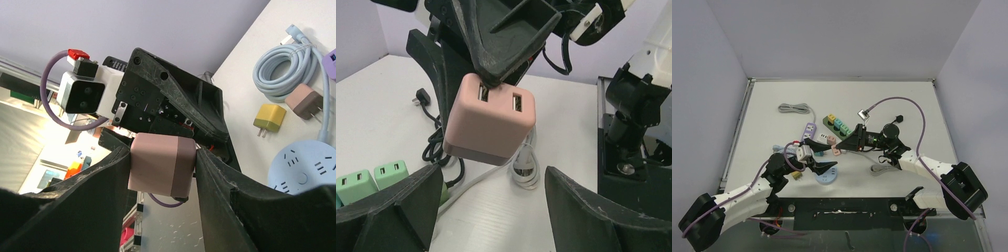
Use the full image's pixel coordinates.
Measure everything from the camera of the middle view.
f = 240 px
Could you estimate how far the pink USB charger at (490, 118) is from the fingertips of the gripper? Roughly 4.5 cm.
